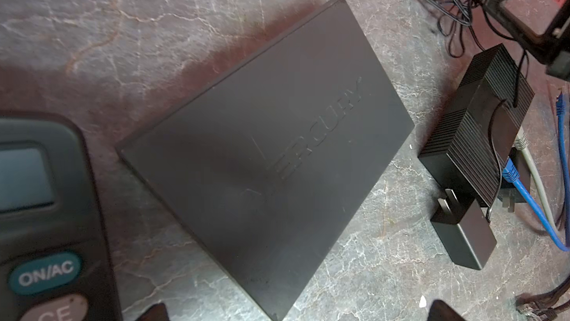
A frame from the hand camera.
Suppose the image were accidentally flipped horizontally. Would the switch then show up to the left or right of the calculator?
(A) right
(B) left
(B)
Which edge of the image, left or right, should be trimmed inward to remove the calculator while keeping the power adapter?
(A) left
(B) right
(A)
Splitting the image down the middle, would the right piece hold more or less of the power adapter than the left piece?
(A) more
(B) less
(A)
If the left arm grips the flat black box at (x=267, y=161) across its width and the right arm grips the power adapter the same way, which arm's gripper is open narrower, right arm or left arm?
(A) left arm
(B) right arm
(B)
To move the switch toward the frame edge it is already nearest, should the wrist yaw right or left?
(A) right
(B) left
(B)
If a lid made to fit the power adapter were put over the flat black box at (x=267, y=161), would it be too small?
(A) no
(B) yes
(B)
